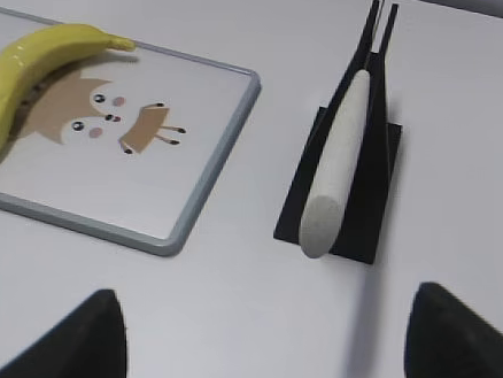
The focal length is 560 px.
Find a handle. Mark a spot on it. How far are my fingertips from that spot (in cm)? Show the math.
Where the fingertips would meet: at (270, 332), depth ≈ 12.1 cm
Handle: at (325, 206), depth ≈ 26.5 cm
Ahead = object depth - fingertip depth = 26.5 - 12.1 = 14.4 cm
Right of the fingertips ≈ 2.5 cm
Down from the fingertips ≈ -2.9 cm
Distance = √(ahead² + right² + down²) = √(14.4² + 2.5² + (-2.9)²) = 14.9 cm
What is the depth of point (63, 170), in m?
0.443
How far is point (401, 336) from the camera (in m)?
0.380
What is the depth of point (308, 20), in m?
0.597
